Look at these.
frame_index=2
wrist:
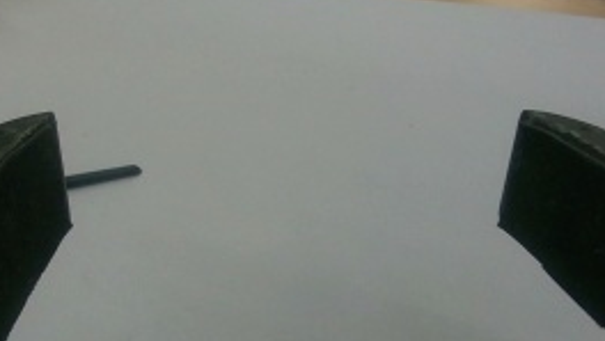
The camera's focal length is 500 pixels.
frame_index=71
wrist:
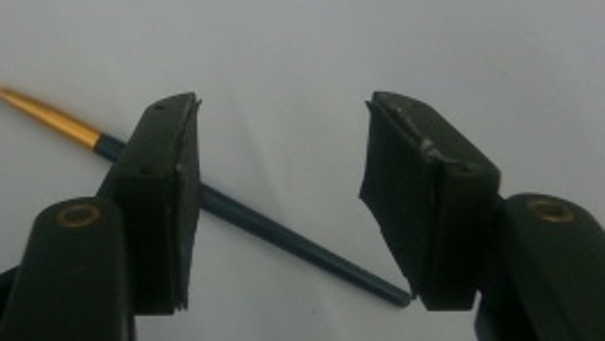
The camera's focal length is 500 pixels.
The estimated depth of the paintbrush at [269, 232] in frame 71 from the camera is 157 mm.
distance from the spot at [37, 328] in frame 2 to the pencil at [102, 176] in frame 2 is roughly 85 mm
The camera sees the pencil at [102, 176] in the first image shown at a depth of 247 mm.
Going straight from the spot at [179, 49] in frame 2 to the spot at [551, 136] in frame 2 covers 313 mm.
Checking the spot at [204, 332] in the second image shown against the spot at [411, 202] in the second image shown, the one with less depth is the spot at [411, 202] in the second image shown.
